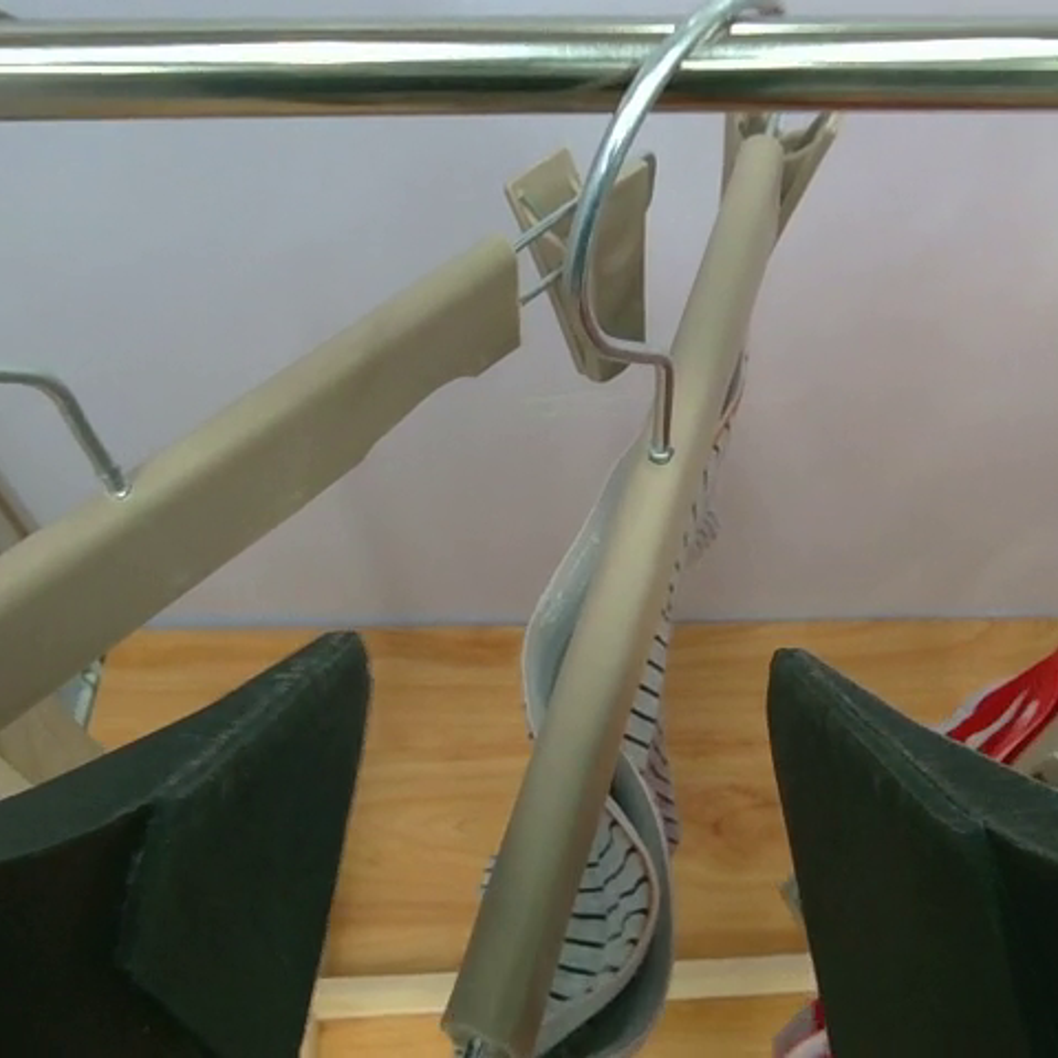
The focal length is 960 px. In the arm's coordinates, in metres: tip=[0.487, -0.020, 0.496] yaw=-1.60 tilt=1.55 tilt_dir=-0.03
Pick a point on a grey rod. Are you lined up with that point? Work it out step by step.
Grey rod: pixel (18, 71)
Spot straight below the gripper: (554, 657)
Offset right in the picture ~ -0.059 m
Offset up in the picture ~ 0.021 m
Picture right, in the arm's axes = (cos(yaw), sin(yaw)) = (cos(-1.60), sin(-1.60)) = (-0.029, -1.000)
Picture up, in the arm's axes = (-sin(yaw), cos(yaw)) = (1.000, -0.029)
Move = offset right * picture right + offset up * picture up = -0.059 * (-0.029, -1.000) + 0.021 * (1.000, -0.029) = (0.023, 0.058) m
Goal = tip + move = (0.487, -0.020) + (0.023, 0.058) = (0.510, 0.038) m
Length of the move = sqrt(0.023**2 + 0.058**2) = 0.062 m
Lined up (within 0.02 m)? 0.062 >= 0.02, so no
